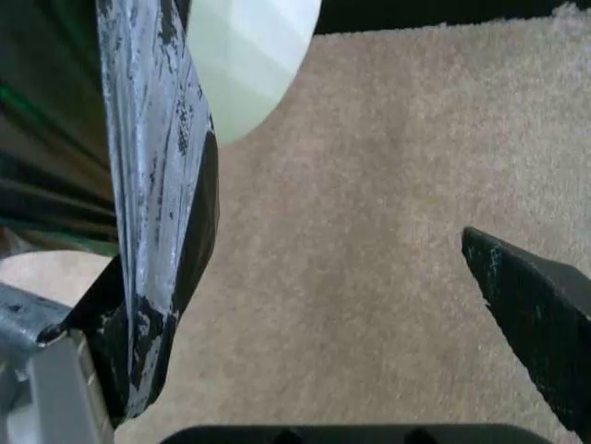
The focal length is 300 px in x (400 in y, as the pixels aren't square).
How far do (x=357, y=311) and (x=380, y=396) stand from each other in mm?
65

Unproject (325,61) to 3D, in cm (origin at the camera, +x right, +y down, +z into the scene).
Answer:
(5.2, -18.7, 45.9)

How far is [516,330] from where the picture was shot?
9.0 cm

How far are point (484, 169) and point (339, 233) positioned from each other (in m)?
0.165

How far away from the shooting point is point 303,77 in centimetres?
46.3

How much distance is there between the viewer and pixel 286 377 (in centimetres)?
31.4

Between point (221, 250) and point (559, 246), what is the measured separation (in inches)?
14.38

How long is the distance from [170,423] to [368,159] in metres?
0.328

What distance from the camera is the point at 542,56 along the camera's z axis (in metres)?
0.344

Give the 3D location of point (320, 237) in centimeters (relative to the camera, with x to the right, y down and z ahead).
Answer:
(3.5, 1.1, 35.9)

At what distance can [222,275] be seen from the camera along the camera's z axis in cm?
38.5

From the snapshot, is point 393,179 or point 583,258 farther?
point 393,179

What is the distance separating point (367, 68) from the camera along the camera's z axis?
0.426 metres

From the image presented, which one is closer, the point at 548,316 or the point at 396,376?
the point at 548,316

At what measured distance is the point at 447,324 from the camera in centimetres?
28.4

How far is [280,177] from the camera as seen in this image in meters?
0.411

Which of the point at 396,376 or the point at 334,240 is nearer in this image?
the point at 396,376

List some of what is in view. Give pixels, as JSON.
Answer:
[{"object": "trash bin", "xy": [245, 55]}, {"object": "bag", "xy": [157, 186]}]
